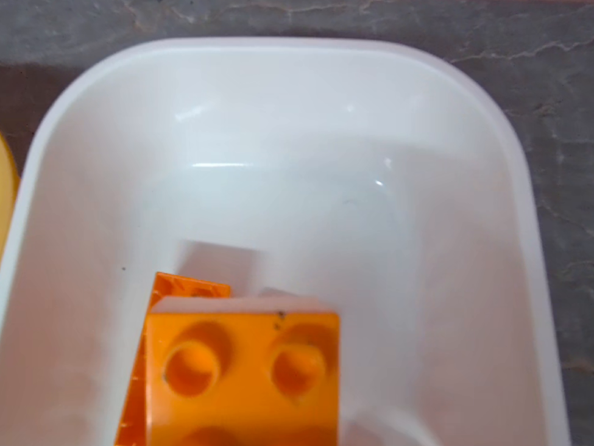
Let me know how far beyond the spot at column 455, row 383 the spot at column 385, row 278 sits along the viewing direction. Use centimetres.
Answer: approximately 3.4 cm
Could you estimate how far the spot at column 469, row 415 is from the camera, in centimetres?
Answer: approximately 14.8 cm
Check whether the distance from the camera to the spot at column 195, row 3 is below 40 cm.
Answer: yes
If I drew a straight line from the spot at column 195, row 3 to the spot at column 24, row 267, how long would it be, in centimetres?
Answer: approximately 18.4 cm
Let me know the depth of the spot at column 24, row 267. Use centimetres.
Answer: approximately 12.1 cm
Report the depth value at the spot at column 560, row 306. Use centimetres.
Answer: approximately 19.7 cm
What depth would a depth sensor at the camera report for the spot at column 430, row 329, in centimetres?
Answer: approximately 17.9 cm
